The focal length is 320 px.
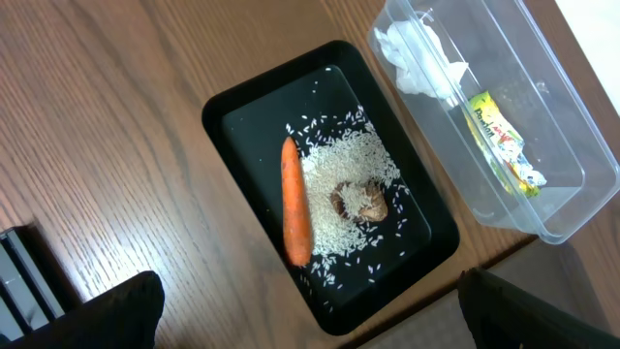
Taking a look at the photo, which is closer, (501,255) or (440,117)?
(440,117)

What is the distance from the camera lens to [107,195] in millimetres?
312

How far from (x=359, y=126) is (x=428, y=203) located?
0.122m

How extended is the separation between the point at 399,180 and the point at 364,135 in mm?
70

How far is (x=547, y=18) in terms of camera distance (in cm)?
47.3

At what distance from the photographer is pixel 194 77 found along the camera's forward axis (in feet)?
1.121

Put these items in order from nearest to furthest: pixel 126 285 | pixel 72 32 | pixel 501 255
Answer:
pixel 126 285, pixel 72 32, pixel 501 255

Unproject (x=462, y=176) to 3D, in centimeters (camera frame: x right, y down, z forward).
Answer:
(18.1, 0.2, 37.8)

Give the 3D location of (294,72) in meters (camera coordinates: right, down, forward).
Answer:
(-0.020, -0.117, 0.356)

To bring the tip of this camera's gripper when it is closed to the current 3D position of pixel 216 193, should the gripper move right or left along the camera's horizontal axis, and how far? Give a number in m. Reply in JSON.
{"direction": "left", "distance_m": 0.102}

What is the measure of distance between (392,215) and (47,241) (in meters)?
0.358

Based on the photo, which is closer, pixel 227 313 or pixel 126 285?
pixel 126 285

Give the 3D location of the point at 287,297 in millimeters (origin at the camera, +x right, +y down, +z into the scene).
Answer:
(-28, 132, 342)

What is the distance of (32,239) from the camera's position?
11.58 inches

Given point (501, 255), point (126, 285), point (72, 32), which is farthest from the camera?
point (501, 255)

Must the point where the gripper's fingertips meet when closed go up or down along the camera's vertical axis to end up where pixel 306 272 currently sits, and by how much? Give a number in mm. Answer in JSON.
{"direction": "down", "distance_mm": 73}

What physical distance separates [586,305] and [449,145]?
1.031 ft

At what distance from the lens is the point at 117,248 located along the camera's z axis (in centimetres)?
31.0

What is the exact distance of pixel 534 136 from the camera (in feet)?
1.299

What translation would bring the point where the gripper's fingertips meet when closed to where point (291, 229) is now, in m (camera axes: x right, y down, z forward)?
(-0.021, 0.022, 0.229)

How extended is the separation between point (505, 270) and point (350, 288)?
0.703 feet

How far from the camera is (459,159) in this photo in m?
0.362

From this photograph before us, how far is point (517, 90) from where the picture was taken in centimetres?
38.5

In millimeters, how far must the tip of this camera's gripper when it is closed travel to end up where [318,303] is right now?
273

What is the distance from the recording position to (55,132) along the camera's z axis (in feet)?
1.010

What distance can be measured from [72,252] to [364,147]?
323 mm

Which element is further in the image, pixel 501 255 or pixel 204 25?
pixel 501 255
